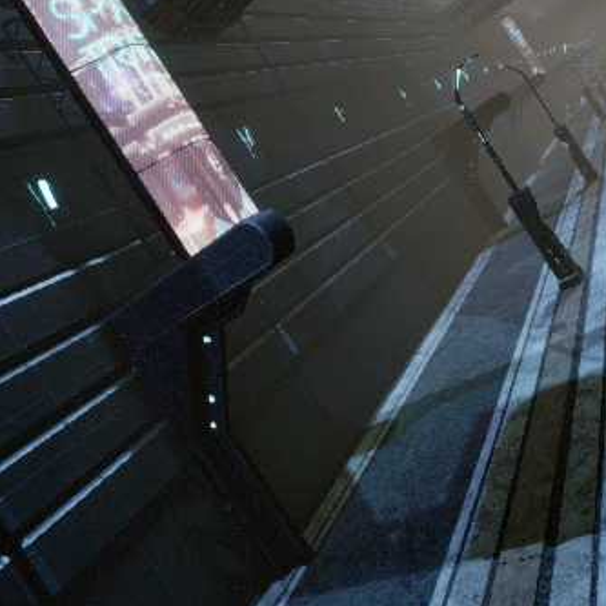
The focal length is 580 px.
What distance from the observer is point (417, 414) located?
40.5 feet

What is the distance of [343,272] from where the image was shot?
15.0m

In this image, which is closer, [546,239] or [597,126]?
[546,239]

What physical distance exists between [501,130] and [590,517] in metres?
30.7

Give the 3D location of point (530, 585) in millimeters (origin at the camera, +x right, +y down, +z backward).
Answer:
(2387, 2868, -6383)

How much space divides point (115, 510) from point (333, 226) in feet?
30.2

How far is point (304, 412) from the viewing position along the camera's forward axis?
12.4 meters

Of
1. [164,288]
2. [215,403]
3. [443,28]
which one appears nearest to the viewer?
[164,288]

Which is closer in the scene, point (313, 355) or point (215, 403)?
point (215, 403)

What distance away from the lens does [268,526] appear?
32.6 feet

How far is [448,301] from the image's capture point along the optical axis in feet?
62.3

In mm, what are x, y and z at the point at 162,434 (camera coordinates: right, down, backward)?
(-2136, 1947, -9678)

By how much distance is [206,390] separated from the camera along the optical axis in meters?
9.39

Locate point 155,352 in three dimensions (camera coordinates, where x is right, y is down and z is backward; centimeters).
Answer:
(-221, 67, -929)

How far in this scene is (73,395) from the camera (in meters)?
8.89

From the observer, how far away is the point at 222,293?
8.16m

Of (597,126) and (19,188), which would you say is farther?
(597,126)

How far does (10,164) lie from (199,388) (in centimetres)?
483

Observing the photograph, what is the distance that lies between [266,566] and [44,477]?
3768 millimetres

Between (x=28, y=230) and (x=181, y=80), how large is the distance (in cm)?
577

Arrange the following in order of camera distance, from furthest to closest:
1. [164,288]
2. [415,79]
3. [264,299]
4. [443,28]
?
[443,28], [415,79], [264,299], [164,288]

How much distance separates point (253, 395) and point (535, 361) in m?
5.33

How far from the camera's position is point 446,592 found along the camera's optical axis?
719cm
